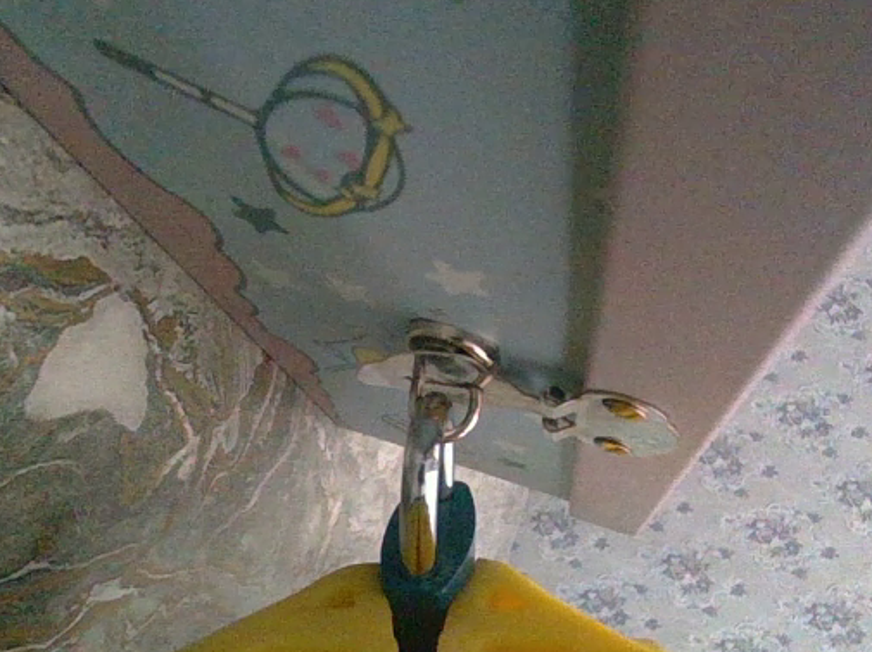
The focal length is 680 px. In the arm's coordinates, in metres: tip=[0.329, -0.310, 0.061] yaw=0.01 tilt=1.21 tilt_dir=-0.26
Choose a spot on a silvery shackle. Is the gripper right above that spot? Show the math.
Silvery shackle: pixel (429, 449)
Where the gripper would land: (146, 511)
Gap right in the picture ≈ 0.006 m
Gap up in the picture ≈ 0.025 m
Picture right, in the arm's axes = (cos(yaw), sin(yaw)) = (cos(0.01), sin(0.01)) = (1.000, 0.010)
Picture up, in the arm's axes = (-sin(yaw), cos(yaw)) = (-0.010, 1.000)
Move = gap right * picture right + gap up * picture up = 0.006 * (1.000, 0.010) + 0.025 * (-0.010, 1.000) = (0.006, 0.025) m
New position = tip + move = (0.329, -0.310) + (0.006, 0.025) = (0.335, -0.285) m
Length of the move = sqrt(0.006^2 + 0.025^2) = 0.026 m
Lined up (within 0.02 m)? 0.026 >= 0.02, so no
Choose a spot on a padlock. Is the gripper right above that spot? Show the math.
Padlock: pixel (427, 544)
Where the gripper would land: (146, 511)
Gap right in the picture ≈ -0.001 m
Gap up in the picture ≈ 0.017 m (measured in the arm's xy plane; from this camera angle, the point appears below the landing spot)
Picture right, in the arm's axes = (cos(yaw), sin(yaw)) = (cos(0.01), sin(0.01)) = (1.000, 0.010)
Picture up, in the arm's axes = (-sin(yaw), cos(yaw)) = (-0.010, 1.000)
Move = gap right * picture right + gap up * picture up = -0.001 * (1.000, 0.010) + 0.017 * (-0.010, 1.000) = (-0.001, 0.017) m
New position = tip + move = (0.329, -0.310) + (-0.001, 0.017) = (0.328, -0.293) m
Length of the move = sqrt((-0.001)^2 + 0.017^2) = 0.017 m
Lined up (within 0.02 m)? 0.017 < 0.02, so yes
